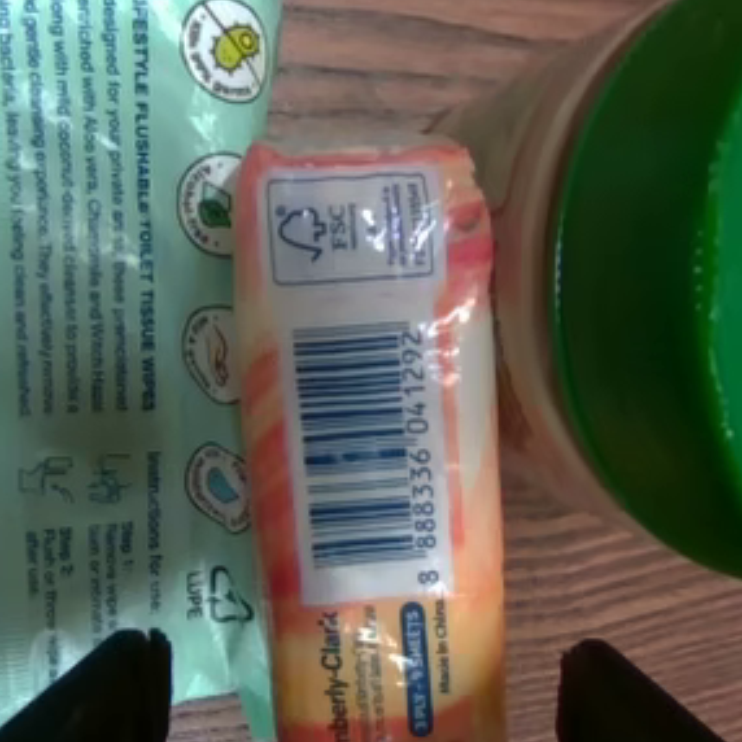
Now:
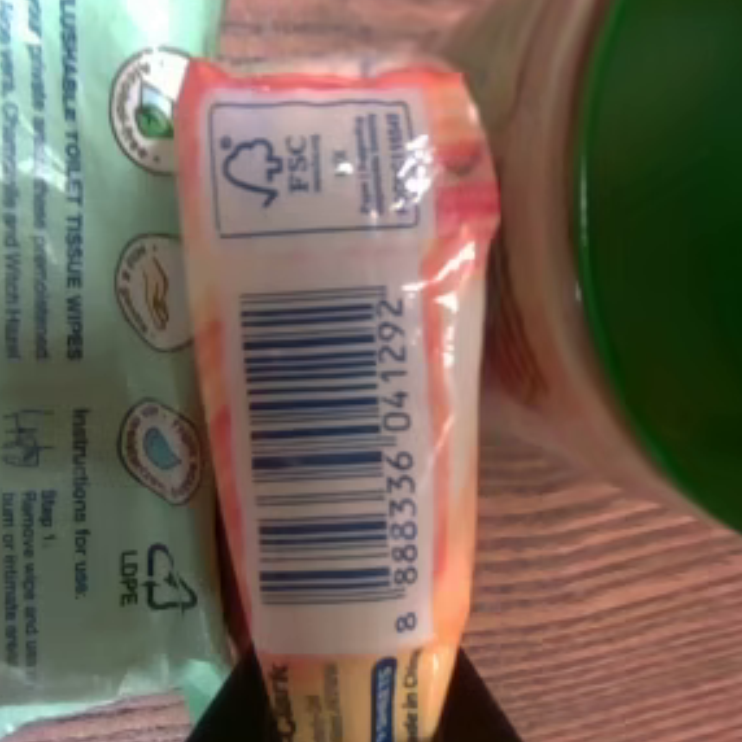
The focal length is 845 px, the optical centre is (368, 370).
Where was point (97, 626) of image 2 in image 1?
[169, 636]
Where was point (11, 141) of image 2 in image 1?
[95, 231]
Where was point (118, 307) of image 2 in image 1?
[185, 367]
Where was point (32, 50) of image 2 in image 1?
[112, 156]
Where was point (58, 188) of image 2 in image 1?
[133, 268]
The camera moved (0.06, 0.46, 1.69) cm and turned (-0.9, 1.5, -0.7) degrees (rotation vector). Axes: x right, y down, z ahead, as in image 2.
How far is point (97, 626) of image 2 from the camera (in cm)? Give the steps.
Match in image 1: (169, 636)
Lens distortion: small
Without the rotation = (169, 636) rotated by (0.9, -1.5, 0.7) degrees = (143, 621)
Shift in x = 143 − 97 = 46 px
Pixels from centre = 143 − 368 = -225 px
Depth = (focal length × move right − pixels from centre × move ahead) ÷ shift = (845 × 0.06 − (-225) × 1.69) ÷ 46 = (50.7 − (-380.25)) ÷ 46 = 430.95 ÷ 46 = 9.4 cm
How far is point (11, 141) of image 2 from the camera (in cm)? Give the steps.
Match in image 1: (95, 231)
Lens distortion: small
Without the rotation = (95, 231) rotated by (0.9, -1.5, 0.7) degrees = (71, 213)
Shift in y = 213 − 141 = 72 px
Pixels from centre = 213 − 370 = -157 px
Depth = (focal length × move down − pixels from centre × move ahead) ÷ shift = (845 × 0.46 − (-157) × 1.69) ÷ 72 = (388.7 − (-265.33)) ÷ 72 = 654.03 ÷ 72 = 9.1 cm
